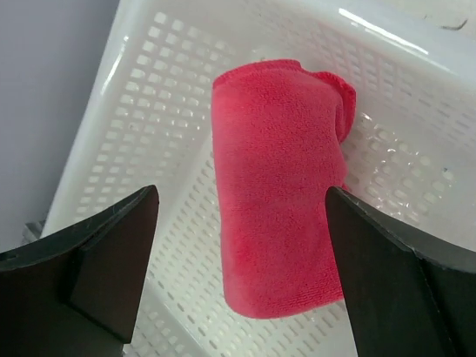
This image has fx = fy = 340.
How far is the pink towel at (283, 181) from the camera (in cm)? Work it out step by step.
Physical span ~ 15.2 cm
Edges: (283, 60), (283, 315)
Span in the image = 315 - 60 = 255 px
Distance from the camera = focal length * physical span / span in the image = 340 * 15.2 / 255 = 20.3 cm
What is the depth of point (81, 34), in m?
0.401
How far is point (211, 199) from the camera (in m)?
0.317
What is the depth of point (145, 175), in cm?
30.3
